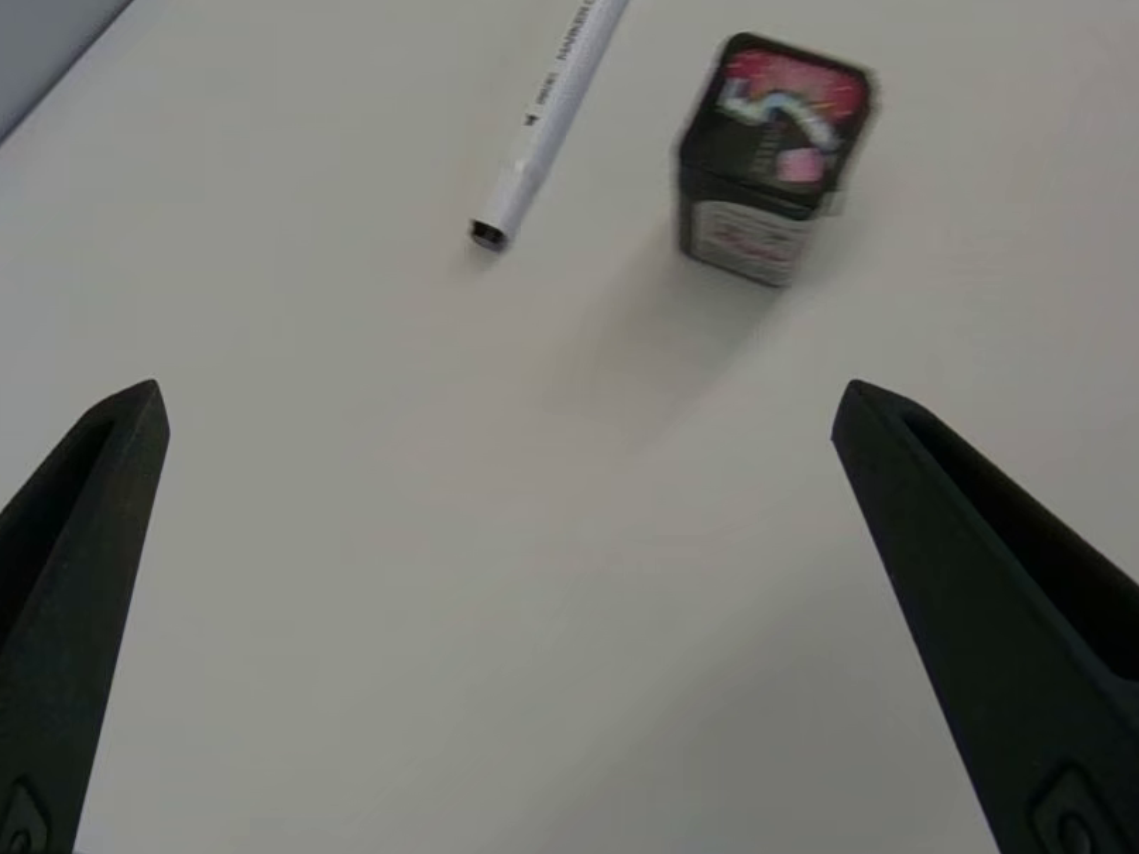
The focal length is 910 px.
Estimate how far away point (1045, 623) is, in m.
0.08
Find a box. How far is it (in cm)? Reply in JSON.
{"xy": [768, 158], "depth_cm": 23.9}
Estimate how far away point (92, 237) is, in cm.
38.8
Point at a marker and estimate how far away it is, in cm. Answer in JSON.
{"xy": [565, 86], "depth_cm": 33.4}
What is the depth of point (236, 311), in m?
0.36
